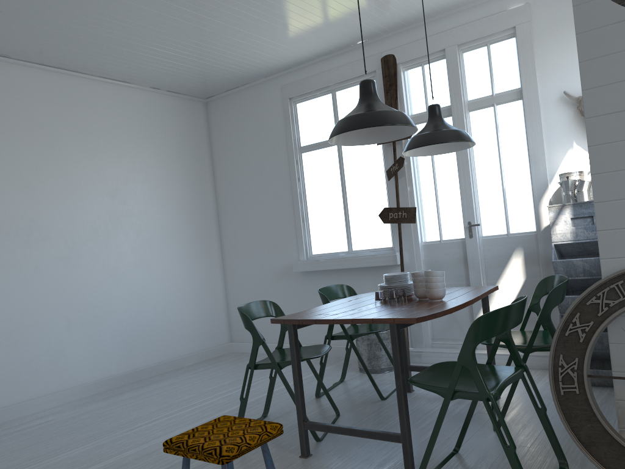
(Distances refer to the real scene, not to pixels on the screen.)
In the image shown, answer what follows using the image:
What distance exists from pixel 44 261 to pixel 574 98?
5505mm

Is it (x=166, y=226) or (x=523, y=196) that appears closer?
(x=523, y=196)

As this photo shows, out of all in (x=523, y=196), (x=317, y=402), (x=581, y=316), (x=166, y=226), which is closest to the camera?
(x=581, y=316)

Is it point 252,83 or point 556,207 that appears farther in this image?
point 252,83

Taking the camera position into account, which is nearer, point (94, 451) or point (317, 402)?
point (94, 451)

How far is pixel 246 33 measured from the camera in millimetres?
5646

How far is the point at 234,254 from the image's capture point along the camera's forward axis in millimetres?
7690

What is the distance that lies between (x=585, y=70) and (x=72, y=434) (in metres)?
4.67

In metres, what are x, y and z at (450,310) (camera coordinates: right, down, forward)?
(0.85, 0.41, 3.33)

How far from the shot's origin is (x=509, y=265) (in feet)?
17.9

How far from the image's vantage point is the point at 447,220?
19.2ft

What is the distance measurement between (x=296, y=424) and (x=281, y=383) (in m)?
1.38

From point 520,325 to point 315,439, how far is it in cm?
268

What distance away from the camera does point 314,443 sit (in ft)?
12.6

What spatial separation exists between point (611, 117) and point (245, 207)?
17.6 feet

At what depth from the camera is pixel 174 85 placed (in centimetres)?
707

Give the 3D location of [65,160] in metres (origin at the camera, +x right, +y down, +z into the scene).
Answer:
(-2.77, -0.94, 6.05)

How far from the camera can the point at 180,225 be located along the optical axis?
7.29m

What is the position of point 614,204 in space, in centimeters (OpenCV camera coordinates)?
(155, -20, 278)

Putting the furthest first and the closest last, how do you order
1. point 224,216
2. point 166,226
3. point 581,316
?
1. point 224,216
2. point 166,226
3. point 581,316

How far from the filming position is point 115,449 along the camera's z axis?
4.14 metres

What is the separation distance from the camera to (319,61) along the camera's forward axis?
21.8ft

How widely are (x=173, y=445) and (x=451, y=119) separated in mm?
4498
